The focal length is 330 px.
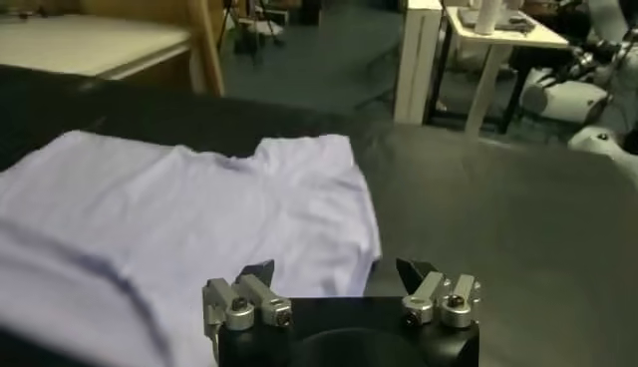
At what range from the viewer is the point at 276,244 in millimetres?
370

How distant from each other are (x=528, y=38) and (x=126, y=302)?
1368mm

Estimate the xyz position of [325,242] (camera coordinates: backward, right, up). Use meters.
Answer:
(-0.371, 0.006, -0.060)

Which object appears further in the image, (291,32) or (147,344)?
(291,32)

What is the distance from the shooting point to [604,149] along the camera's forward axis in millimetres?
1557

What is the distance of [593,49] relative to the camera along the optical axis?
118.5cm

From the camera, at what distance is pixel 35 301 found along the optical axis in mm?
315

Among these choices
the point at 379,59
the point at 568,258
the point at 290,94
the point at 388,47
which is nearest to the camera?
the point at 568,258

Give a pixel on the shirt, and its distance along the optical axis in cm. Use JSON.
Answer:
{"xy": [190, 210], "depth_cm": 42.0}

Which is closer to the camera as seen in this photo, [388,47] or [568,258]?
[568,258]

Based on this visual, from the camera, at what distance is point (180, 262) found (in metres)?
0.351

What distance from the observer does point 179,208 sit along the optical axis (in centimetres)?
42.2

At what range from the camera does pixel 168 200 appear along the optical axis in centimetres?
43.3

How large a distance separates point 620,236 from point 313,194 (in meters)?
0.383

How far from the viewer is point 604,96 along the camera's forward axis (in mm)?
2230

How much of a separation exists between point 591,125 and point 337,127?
2.627 metres

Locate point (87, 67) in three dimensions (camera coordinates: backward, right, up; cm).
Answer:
(-88.4, -63.5, 33.1)

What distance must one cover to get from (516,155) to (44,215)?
0.688 metres
